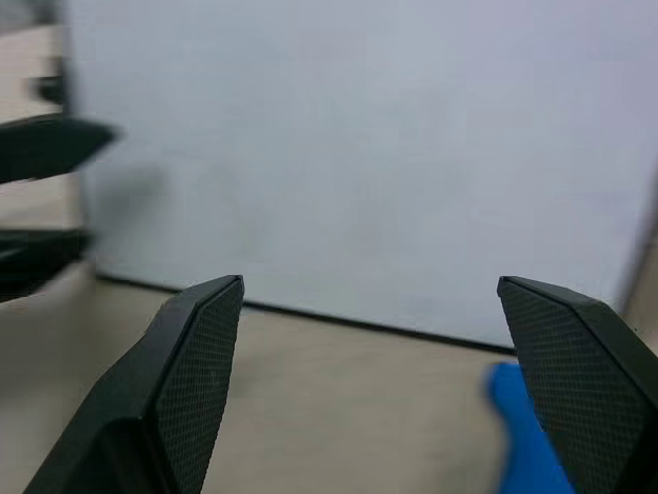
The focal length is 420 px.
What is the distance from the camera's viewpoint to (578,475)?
70 mm

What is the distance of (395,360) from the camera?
0.21 m

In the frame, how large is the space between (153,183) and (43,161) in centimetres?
5.0

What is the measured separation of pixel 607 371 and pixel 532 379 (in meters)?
0.02

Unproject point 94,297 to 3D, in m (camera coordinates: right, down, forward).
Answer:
(-0.134, 0.029, 0.235)

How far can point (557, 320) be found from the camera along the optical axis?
77mm

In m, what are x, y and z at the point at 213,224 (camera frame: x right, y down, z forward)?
(-0.063, -0.012, 0.225)

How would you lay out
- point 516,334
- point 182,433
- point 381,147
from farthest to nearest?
point 381,147, point 516,334, point 182,433

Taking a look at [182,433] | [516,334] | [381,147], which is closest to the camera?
[182,433]

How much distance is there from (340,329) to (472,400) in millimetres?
73

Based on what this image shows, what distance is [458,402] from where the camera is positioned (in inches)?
7.36

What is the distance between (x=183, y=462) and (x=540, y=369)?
0.226ft

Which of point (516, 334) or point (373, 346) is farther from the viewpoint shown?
point (373, 346)

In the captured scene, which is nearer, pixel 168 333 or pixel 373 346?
pixel 168 333

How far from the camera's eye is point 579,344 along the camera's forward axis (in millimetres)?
71

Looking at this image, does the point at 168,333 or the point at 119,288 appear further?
the point at 119,288

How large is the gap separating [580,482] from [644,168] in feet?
0.55

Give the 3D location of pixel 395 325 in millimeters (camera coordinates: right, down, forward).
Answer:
(35, 42, 223)

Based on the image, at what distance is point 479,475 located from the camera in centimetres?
16.1

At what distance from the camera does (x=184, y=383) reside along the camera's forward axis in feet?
0.21

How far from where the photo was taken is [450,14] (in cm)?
17.7

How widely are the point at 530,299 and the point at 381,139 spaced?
0.418 ft

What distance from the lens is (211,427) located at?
0.257 feet
